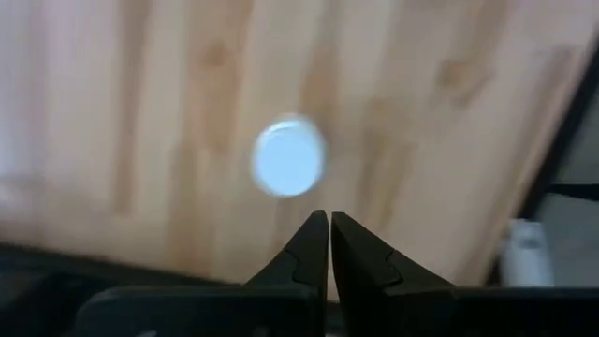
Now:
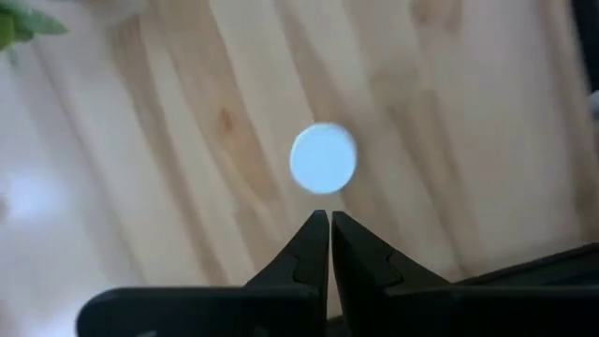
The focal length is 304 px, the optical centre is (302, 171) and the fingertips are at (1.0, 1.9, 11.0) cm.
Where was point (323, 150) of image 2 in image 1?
[294, 155]
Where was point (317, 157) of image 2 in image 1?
[285, 158]
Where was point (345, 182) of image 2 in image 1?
[298, 192]
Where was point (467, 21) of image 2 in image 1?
[477, 106]
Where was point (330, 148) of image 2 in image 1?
[301, 153]
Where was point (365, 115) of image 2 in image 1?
[346, 130]
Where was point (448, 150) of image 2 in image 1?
[393, 198]
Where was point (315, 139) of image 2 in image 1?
[292, 138]
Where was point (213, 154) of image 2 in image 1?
[185, 79]
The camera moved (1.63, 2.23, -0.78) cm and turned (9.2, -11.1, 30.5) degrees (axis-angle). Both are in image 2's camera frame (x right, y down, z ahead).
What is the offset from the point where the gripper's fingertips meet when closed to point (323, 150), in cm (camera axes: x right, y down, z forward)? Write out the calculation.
Same point in image 1: (294, 155)
Lens distortion: small
Without the rotation = (294, 155) rotated by (-9.2, 11.1, -30.5) degrees = (357, 193)
Parallax in y = 193 - 150 = 43 px
Pixels from centre = 193 - 171 = 22 px
Depth = (focal length * move down - pixels from centre * move ahead) / parallax = (304 * 2.23 - 22 * (-0.78)) / 43 = (677.92 - (-17.16)) / 43 = 695.08 / 43 = 16.2 cm
Right of the camera = (x - centre x) * depth / focal length = (323 - 302) * 16.2 / 304 = 1.1 cm
Down from the camera = (y - centre y) * depth / focal length = (150 - 171) * 16.2 / 304 = -1.1 cm
From the fingertips = (right, down, depth) - fingertips = (1.1, -1.1, 16.2) - (1.0, 1.9, 11.0) = (0.1, -3.0, 5.2) cm
Between the fingers? no
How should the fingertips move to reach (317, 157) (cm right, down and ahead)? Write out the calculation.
Same point in image 1: (285, 158)
Lens distortion: small
Without the rotation = (285, 158) rotated by (-9.2, 11.1, -30.5) degrees = (350, 200)
Parallax in y = 200 - 157 = 43 px
Pixels from centre = 200 - 171 = 29 px
Depth = (focal length * move down - pixels from centre * move ahead) / parallax = (304 * 2.23 - 29 * (-0.78)) / 43 = (677.92 - (-22.62)) / 43 = 700.54 / 43 = 16.3 cm
Right of the camera = (x - centre x) * depth / focal length = (317 - 302) * 16.3 / 304 = 0.8 cm
Down from the camera = (y - centre y) * depth / focal length = (157 - 171) * 16.3 / 304 = -0.8 cm
From the fingertips = (right, down, depth) - fingertips = (0.8, -0.8, 16.3) - (1.0, 1.9, 11.0) = (-0.2, -2.7, 5.3) cm
Between the fingers? no
